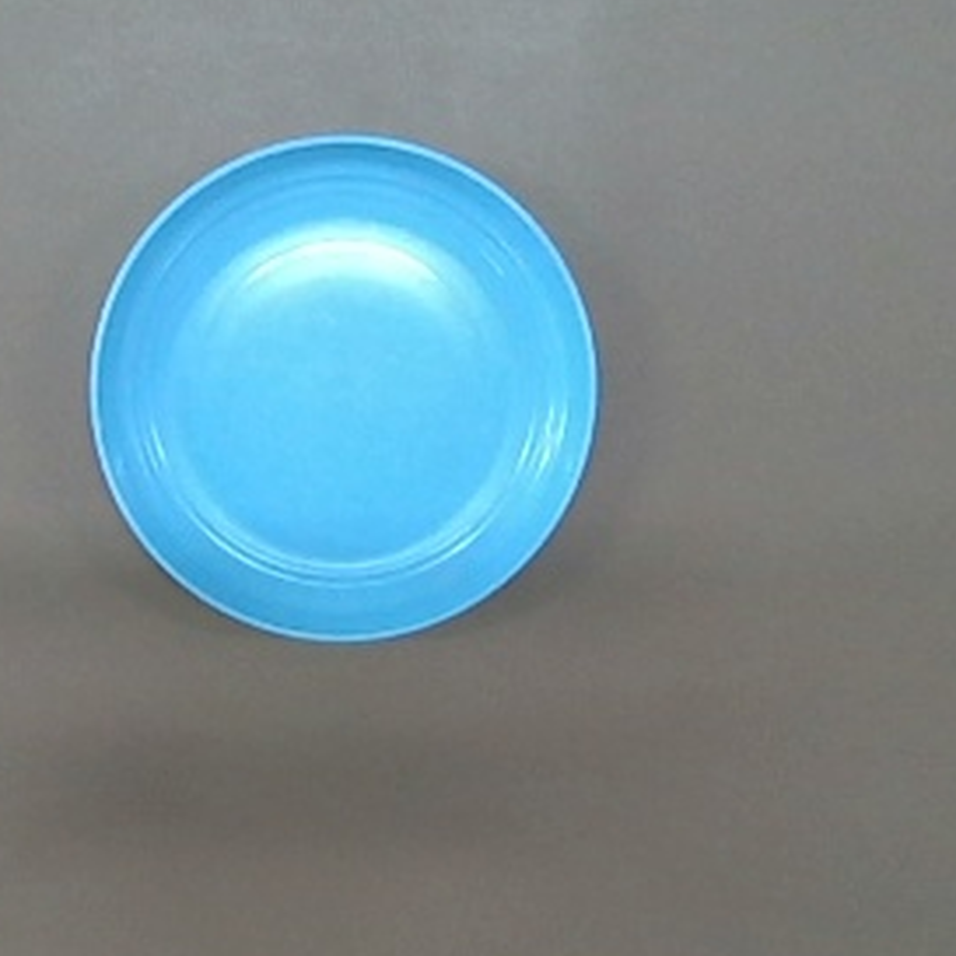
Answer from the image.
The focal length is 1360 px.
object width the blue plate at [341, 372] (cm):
19.5
